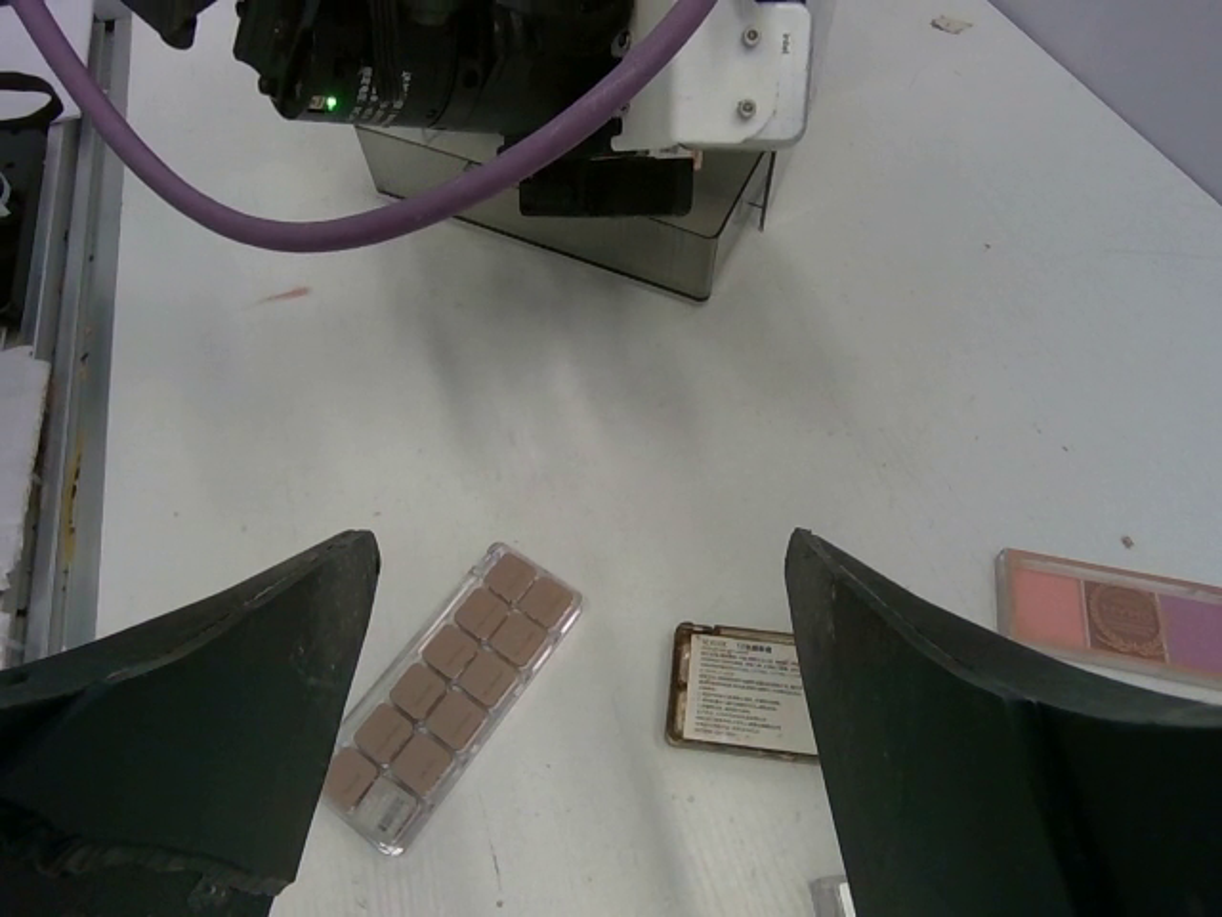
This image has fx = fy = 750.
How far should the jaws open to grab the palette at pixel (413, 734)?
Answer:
In reality, the palette at pixel (413, 734) is 5.5 centimeters wide.
